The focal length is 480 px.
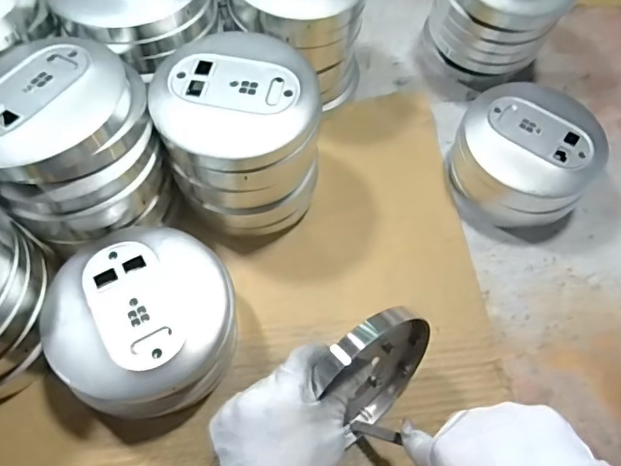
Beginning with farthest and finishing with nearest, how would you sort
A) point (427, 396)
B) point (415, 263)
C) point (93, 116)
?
point (415, 263) → point (427, 396) → point (93, 116)

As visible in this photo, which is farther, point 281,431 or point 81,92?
point 81,92

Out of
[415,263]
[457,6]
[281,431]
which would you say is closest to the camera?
[281,431]

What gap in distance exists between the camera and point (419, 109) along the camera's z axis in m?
0.564

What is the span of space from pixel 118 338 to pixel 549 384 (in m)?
0.367

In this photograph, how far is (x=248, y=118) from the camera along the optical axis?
0.375 meters

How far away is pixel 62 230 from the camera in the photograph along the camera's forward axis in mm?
399

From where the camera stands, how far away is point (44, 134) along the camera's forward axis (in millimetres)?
338

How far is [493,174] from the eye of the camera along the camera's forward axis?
1.476ft

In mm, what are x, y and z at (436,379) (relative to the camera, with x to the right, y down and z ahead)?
(112, 130, 430)

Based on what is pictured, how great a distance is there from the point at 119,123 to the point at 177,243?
4.02 inches

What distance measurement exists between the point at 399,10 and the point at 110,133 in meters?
0.451

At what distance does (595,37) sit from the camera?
644 millimetres

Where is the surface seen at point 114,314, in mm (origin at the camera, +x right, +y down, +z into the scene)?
(-144, 60, 356)

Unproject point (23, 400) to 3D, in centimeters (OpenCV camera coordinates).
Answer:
(-23.7, 13.8, 39.9)

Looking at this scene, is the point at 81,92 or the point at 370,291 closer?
the point at 81,92

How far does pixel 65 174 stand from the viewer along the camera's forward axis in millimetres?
375

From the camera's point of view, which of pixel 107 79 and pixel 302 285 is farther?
pixel 302 285

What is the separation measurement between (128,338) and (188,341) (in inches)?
1.72

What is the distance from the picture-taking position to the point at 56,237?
0.402m

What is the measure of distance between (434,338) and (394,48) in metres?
0.373

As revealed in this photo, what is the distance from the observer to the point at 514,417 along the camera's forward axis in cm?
27.4

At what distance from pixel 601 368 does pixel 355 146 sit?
320mm
